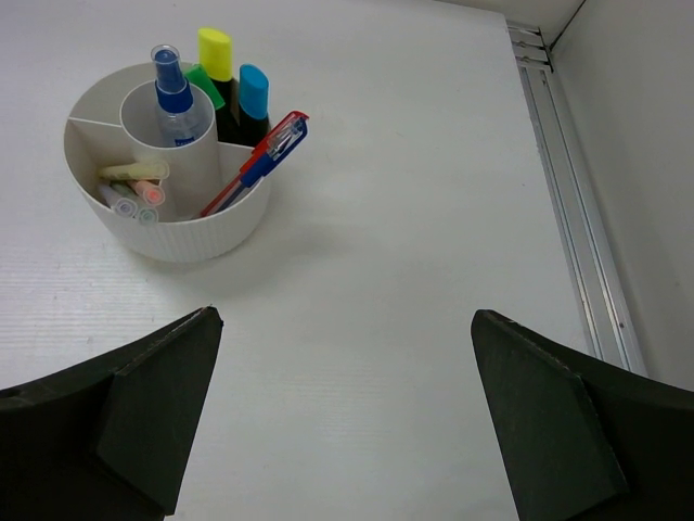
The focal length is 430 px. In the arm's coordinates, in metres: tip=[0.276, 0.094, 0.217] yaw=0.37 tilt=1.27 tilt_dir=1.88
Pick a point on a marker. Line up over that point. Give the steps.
Marker: at (217, 56)
Spot straight below the gripper: (292, 390)
Offset right in the image ~ -0.076 m
Offset up in the image ~ 0.222 m
Image right, in the arm's axes = (cos(yaw), sin(yaw)) = (cos(0.37), sin(0.37)) = (0.932, 0.362)
Image up, in the arm's axes = (-sin(yaw), cos(yaw)) = (-0.362, 0.932)
Move = offset right * image right + offset up * image up = -0.076 * (0.932, 0.362) + 0.222 * (-0.362, 0.932) = (-0.151, 0.179) m
New position = tip + move = (0.276, 0.094) + (-0.151, 0.179) = (0.125, 0.273) m
Distance to move = sqrt((-0.151)**2 + 0.179**2) = 0.234 m
Already lined up (within 0.02 m)? 0.234 >= 0.02, so no
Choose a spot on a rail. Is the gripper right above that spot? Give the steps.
Rail: at (569, 229)
Spot straight below the gripper: (292, 390)
Offset right in the image ~ 0.307 m
Offset up in the image ~ 0.182 m
Image right, in the arm's axes = (cos(yaw), sin(yaw)) = (cos(0.37), sin(0.37)) = (0.932, 0.362)
Image up, in the arm's axes = (-sin(yaw), cos(yaw)) = (-0.362, 0.932)
Move = offset right * image right + offset up * image up = 0.307 * (0.932, 0.362) + 0.182 * (-0.362, 0.932) = (0.220, 0.281) m
New position = tip + move = (0.276, 0.094) + (0.220, 0.281) = (0.496, 0.375) m
Distance to move = sqrt(0.220**2 + 0.281**2) = 0.357 m
Lined up (within 0.02 m)? 0.357 >= 0.02, so no
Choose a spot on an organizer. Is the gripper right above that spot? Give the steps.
Organizer: at (184, 233)
Spot straight below the gripper: (292, 390)
Offset right in the image ~ -0.086 m
Offset up in the image ~ 0.096 m
Image right, in the arm's axes = (cos(yaw), sin(yaw)) = (cos(0.37), sin(0.37)) = (0.932, 0.362)
Image up, in the arm's axes = (-sin(yaw), cos(yaw)) = (-0.362, 0.932)
Move = offset right * image right + offset up * image up = -0.086 * (0.932, 0.362) + 0.096 * (-0.362, 0.932) = (-0.115, 0.058) m
New position = tip + move = (0.276, 0.094) + (-0.115, 0.058) = (0.161, 0.152) m
Distance to move = sqrt((-0.115)**2 + 0.058**2) = 0.129 m
Lined up (within 0.02 m)? 0.129 >= 0.02, so no
